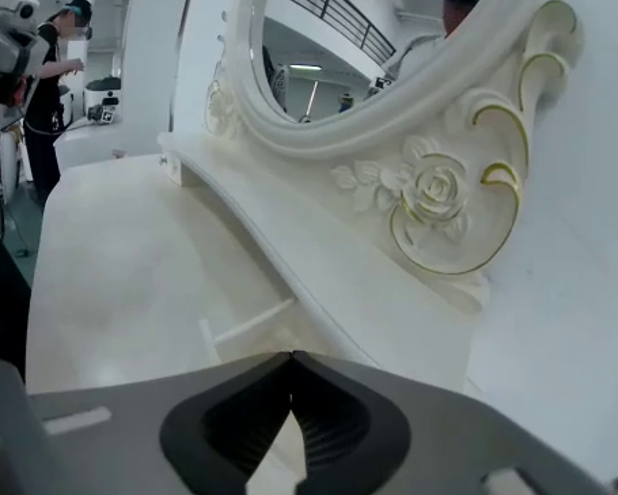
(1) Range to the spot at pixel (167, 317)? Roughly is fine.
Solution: About 20 centimeters.
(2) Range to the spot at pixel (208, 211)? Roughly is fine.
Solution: About 38 centimeters.
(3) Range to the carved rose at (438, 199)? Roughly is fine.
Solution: About 18 centimeters.
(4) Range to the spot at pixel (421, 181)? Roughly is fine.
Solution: About 19 centimeters.
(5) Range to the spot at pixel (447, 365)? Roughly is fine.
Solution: About 15 centimeters.
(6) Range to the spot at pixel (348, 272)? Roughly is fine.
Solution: About 21 centimeters.
